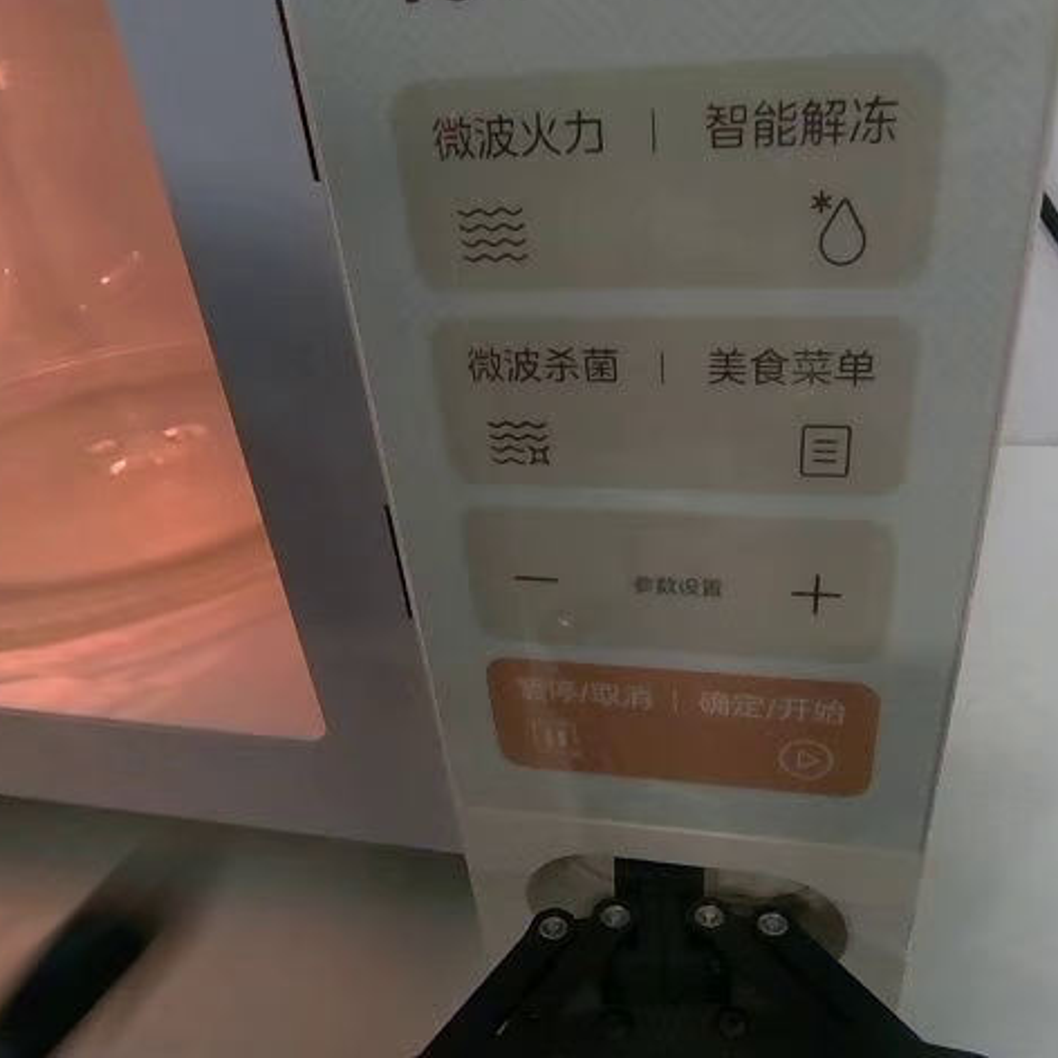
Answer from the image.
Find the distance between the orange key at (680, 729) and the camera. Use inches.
5.2 in

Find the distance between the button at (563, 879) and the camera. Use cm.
14.9 cm

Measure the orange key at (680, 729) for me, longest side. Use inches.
2.3 in

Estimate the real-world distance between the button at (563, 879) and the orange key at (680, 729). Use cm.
3.8 cm

